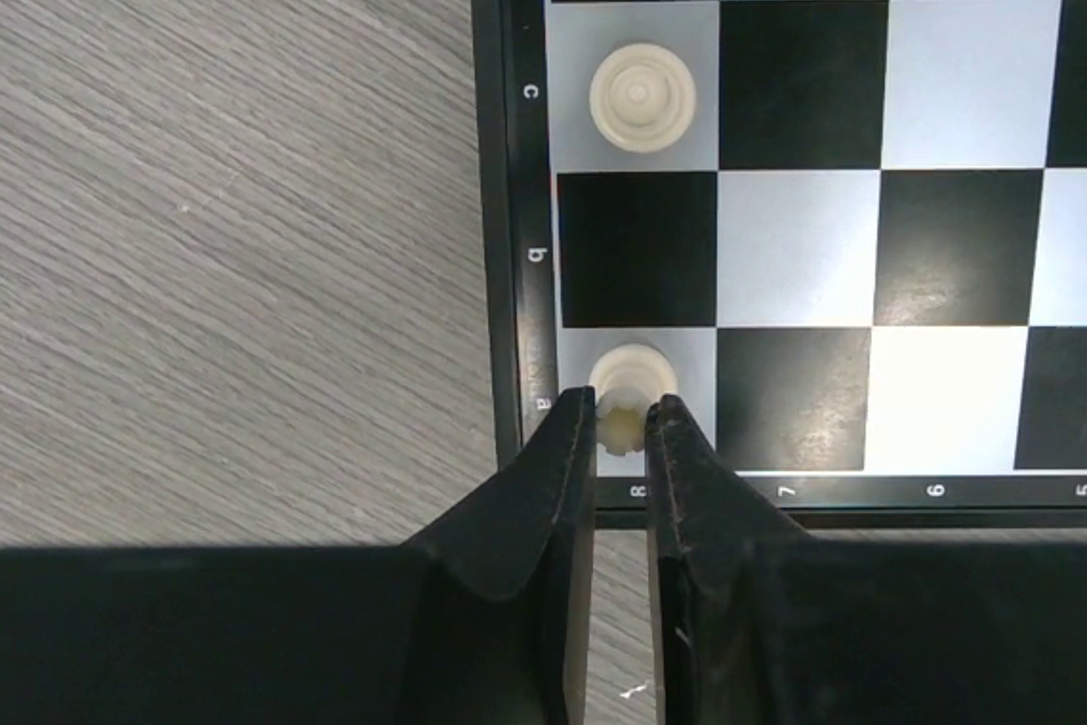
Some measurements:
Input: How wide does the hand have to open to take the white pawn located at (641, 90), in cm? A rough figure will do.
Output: 2 centimetres
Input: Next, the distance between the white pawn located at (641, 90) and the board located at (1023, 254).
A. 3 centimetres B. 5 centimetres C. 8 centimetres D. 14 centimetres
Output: C. 8 centimetres
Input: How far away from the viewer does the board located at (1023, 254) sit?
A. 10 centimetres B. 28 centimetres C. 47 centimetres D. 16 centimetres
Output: D. 16 centimetres
